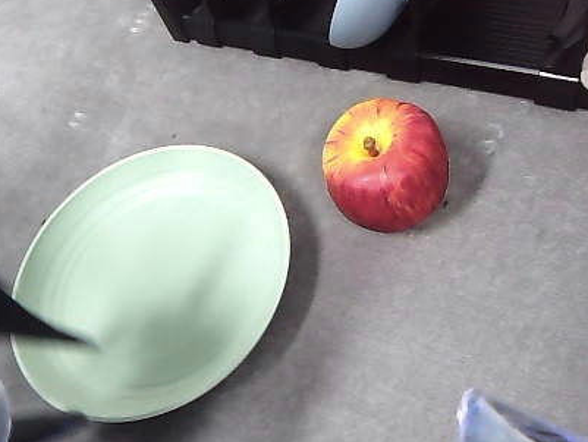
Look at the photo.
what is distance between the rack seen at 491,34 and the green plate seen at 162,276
Roughly 27.1 cm
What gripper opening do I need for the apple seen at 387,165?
Roughly 6.7 cm
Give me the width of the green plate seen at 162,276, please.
Roughly 20.0 cm
